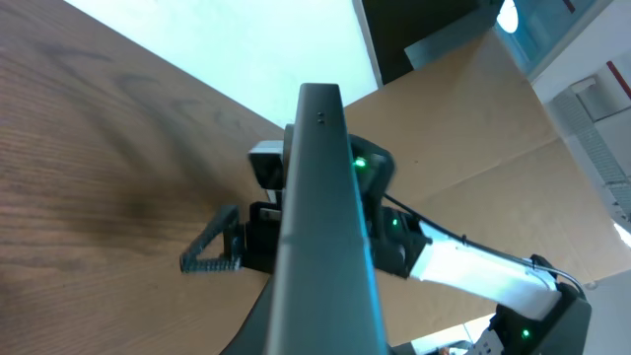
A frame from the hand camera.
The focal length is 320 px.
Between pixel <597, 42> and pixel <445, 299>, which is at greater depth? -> Pixel <597, 42>.
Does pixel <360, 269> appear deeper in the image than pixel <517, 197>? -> No.
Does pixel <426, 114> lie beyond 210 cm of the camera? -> No.
